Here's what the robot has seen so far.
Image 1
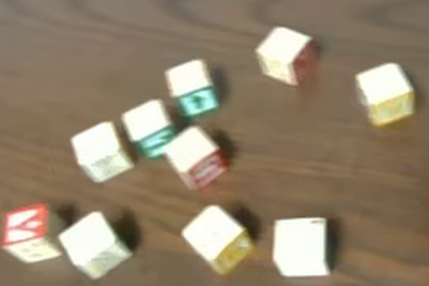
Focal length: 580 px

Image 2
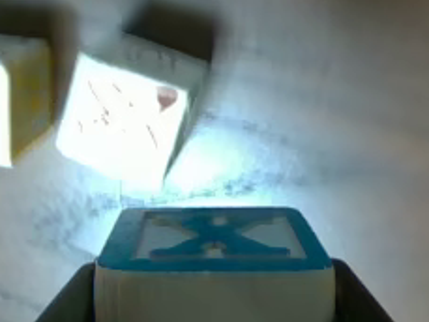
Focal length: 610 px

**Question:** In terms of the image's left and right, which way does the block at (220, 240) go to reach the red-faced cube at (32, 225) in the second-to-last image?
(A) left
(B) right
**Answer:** (A) left

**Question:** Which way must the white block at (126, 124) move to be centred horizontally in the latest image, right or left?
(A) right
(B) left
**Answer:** (A) right

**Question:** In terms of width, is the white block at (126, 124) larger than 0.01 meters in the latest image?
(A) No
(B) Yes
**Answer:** (B) Yes

